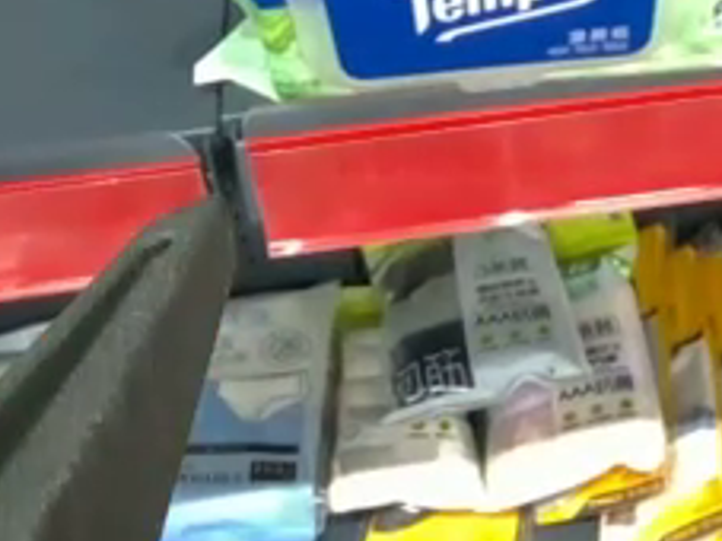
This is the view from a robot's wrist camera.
Question: Tell me the distance from the camera to pixel (x=478, y=478). In inches, please.
Answer: 26.2

Question: I want to know how far pixel (x=303, y=151) is from the camera. In inches, please.
Answer: 13.4

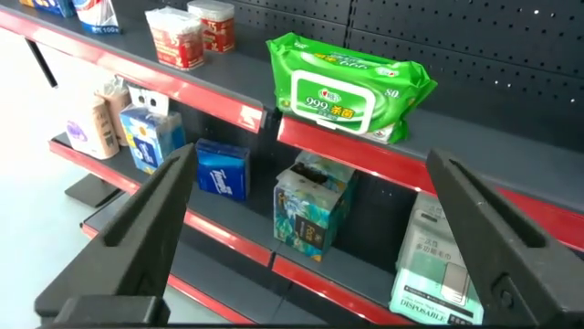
Question: Tell me the distance from the camera to pixel (x=23, y=252). In inches, please.
Answer: 66.0

Question: I want to know how far the green wipes pack near (x=351, y=87) is from the camera. In inches, please.
Answer: 14.5

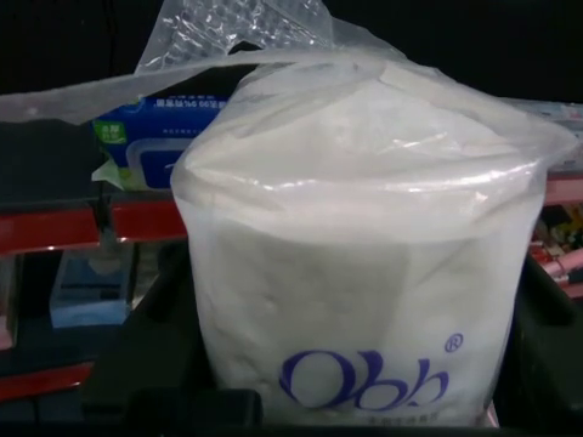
Question: Tell me the distance from the camera to pixel (x=16, y=221). In inches, please.
Answer: 14.4

Question: I want to know how far pixel (x=430, y=37) is from the camera. In inches, please.
Answer: 25.4

